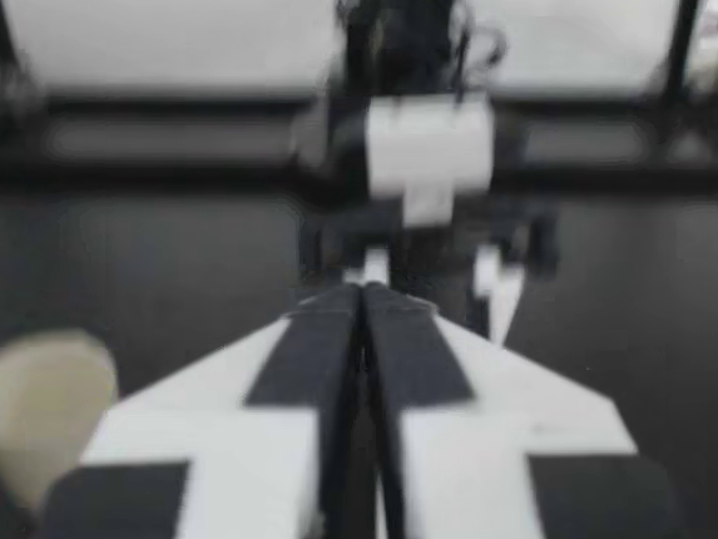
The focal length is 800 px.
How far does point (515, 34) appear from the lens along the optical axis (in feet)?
2.71

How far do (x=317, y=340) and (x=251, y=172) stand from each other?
62.8cm

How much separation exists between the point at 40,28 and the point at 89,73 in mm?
65

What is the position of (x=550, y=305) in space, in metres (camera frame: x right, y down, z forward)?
(0.133, 0.025, 0.555)

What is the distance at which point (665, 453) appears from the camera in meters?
0.45

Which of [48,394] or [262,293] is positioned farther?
[262,293]

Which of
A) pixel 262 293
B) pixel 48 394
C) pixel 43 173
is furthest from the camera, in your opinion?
pixel 43 173

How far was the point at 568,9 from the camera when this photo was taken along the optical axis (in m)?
0.81

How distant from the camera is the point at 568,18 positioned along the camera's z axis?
32.05 inches

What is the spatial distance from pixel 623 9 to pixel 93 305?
0.59 meters

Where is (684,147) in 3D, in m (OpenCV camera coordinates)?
(0.301, -0.113, 0.732)

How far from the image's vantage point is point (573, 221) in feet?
2.09

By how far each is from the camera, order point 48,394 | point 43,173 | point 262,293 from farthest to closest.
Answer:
point 43,173, point 262,293, point 48,394

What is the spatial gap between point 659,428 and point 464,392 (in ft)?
1.41

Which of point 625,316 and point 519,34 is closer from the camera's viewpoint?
point 625,316

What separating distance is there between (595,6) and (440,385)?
0.82 metres

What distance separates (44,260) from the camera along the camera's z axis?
618 mm

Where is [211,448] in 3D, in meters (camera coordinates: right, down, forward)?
(-0.012, 0.014, 0.063)

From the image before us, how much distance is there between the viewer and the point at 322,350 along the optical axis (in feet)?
0.29

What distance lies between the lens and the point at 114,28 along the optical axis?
0.84 m

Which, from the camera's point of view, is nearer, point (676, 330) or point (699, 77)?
point (676, 330)

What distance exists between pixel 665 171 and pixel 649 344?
8.78 inches

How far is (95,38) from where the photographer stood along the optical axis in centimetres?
84.9
